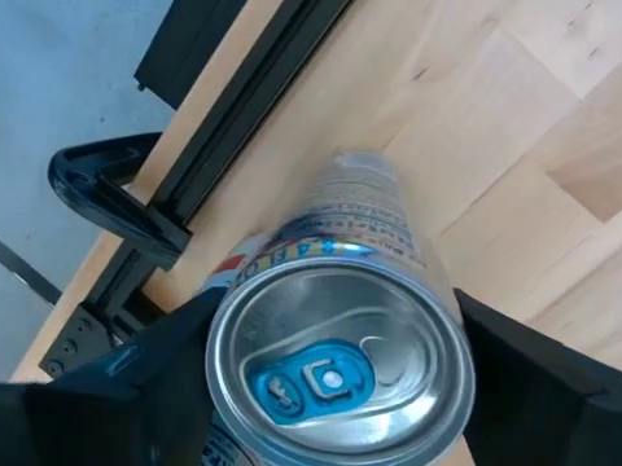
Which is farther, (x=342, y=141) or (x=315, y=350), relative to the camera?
(x=342, y=141)

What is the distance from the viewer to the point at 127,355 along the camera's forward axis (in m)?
0.07

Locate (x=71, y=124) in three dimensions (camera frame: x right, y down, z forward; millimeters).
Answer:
(-668, -302, 1119)

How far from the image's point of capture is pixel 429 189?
19.9cm

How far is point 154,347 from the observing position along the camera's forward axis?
0.07m

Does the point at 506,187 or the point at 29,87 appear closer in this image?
the point at 506,187

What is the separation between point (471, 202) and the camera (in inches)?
7.79

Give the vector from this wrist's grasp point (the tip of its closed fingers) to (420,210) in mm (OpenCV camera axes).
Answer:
(50, -31, 93)

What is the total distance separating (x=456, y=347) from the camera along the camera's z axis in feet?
0.26

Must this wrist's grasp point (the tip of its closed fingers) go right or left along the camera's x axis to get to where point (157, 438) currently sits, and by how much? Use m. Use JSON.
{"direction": "left", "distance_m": 0.026}

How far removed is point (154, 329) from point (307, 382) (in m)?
0.03

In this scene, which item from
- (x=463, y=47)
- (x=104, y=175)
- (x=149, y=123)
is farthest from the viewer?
(x=149, y=123)

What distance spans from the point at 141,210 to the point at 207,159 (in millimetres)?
41

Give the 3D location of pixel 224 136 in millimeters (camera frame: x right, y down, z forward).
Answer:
(-40, -44, 191)

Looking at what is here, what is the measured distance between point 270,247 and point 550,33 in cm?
15.5

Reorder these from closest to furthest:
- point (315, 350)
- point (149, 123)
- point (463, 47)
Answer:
point (315, 350) < point (463, 47) < point (149, 123)

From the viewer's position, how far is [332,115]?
0.20 meters

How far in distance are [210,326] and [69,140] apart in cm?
127.2

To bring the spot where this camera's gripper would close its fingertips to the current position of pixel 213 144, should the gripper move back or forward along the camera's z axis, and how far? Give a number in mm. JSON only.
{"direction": "forward", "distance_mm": 84}

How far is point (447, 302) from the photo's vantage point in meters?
0.08

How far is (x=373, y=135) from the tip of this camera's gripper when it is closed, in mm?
111

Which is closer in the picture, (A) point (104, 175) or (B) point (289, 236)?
(B) point (289, 236)

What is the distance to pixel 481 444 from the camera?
0.08 meters

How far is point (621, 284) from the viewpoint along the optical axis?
199 millimetres

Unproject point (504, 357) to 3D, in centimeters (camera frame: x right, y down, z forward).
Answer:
(3.4, 2.2, 7.6)

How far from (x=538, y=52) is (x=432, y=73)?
0.04m

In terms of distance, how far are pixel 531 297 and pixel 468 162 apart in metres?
0.07
